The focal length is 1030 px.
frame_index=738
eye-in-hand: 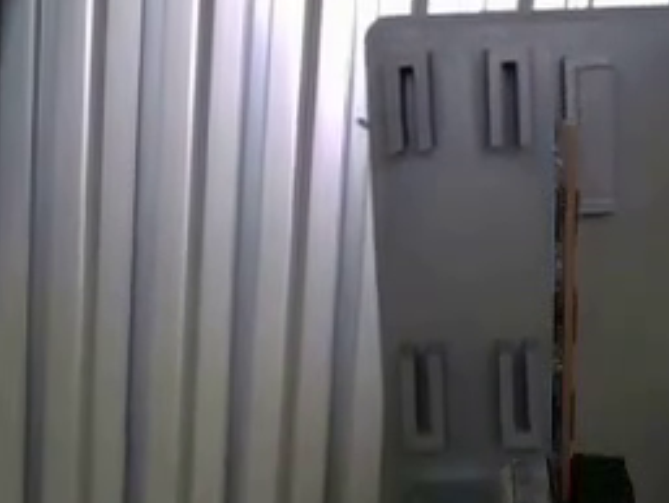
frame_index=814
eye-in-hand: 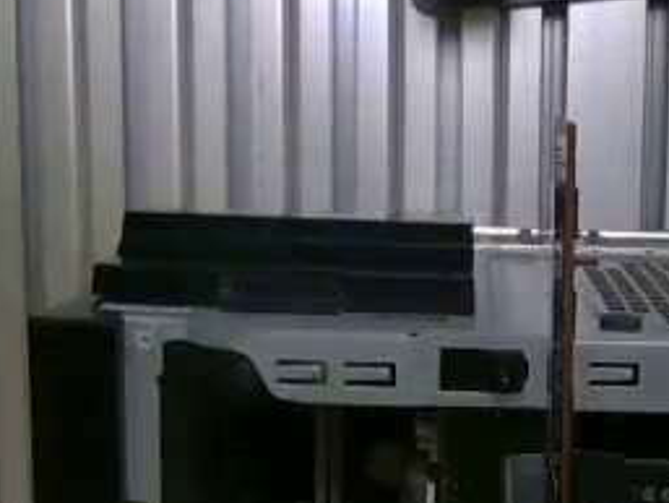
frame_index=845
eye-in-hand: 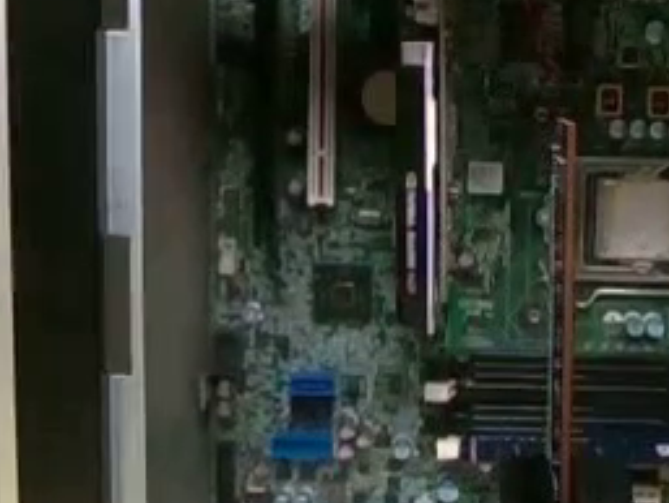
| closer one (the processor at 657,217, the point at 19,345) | the point at 19,345 |
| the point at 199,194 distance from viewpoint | 37.8 cm |
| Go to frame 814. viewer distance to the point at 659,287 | 28.4 cm |
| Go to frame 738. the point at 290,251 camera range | 40.3 cm |
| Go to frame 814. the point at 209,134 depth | 39.4 cm |
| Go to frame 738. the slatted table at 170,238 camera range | 40.8 cm |
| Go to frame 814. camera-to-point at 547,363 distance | 22.3 cm |
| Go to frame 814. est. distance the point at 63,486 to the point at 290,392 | 5.7 cm |
